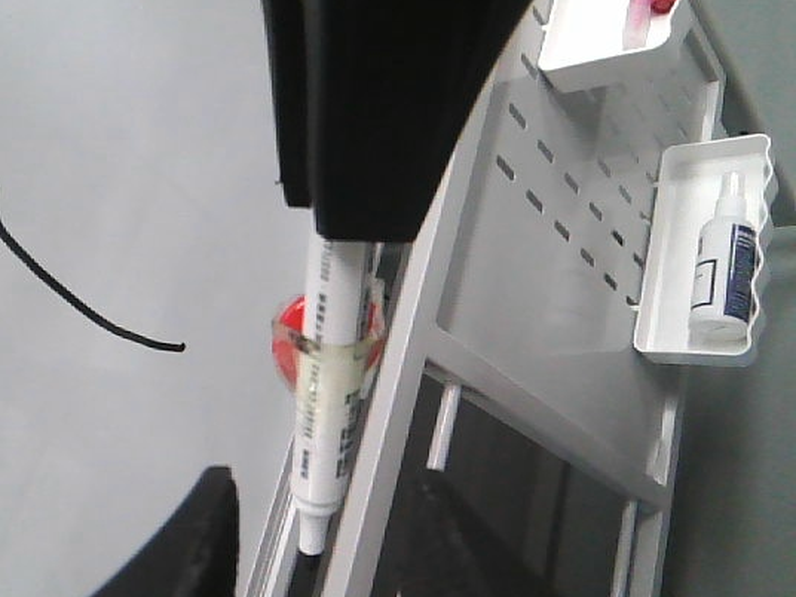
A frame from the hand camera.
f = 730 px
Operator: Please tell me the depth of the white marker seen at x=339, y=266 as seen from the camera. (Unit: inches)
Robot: Its depth is about 5.9 inches.
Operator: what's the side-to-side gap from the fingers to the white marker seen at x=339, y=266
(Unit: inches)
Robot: 0.2 inches right.
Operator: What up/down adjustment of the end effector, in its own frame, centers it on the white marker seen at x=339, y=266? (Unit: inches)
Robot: Roughly 1.1 inches up.
